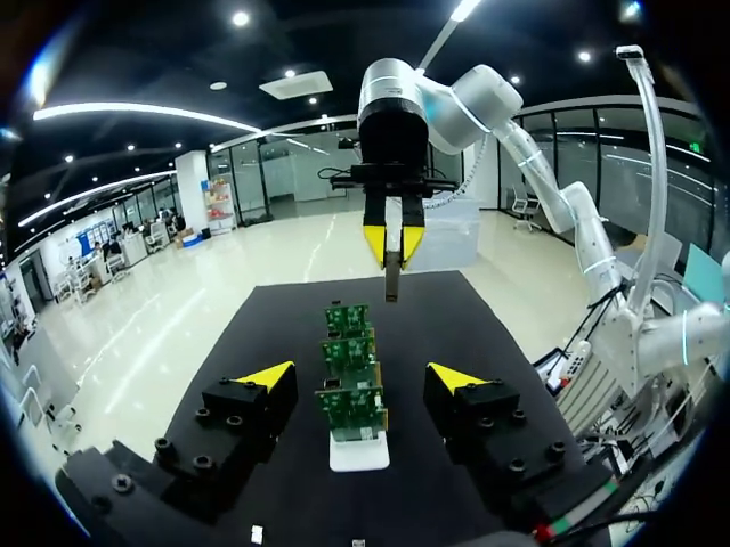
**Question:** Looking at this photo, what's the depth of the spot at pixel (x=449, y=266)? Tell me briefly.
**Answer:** 8.7 ft or so.

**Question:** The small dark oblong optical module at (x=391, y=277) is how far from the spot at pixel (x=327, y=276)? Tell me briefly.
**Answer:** 8.2 ft or so.

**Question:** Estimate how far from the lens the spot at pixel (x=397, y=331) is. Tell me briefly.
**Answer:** Its depth is about 1.7 ft.

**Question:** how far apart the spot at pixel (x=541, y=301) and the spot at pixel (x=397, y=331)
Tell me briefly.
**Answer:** It comes to 7.1 ft.

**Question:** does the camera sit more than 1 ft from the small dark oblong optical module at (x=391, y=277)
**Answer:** No.

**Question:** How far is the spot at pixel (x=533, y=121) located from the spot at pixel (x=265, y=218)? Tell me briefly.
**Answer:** ~21.3 ft

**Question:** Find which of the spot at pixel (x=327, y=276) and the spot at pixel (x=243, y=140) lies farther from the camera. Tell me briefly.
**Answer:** It would be the spot at pixel (x=243, y=140).

